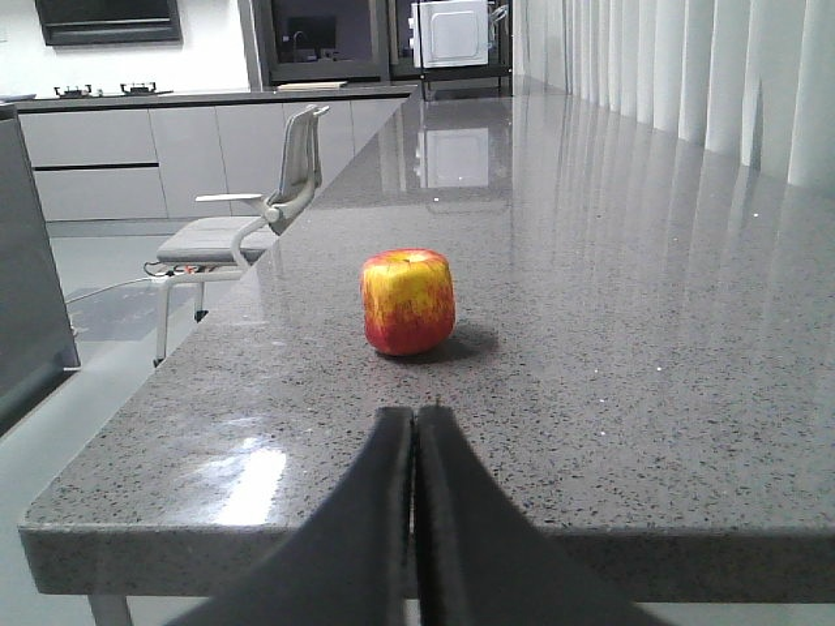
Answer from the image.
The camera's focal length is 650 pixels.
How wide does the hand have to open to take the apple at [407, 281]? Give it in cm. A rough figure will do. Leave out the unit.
6

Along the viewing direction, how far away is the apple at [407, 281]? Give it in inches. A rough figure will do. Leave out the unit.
16

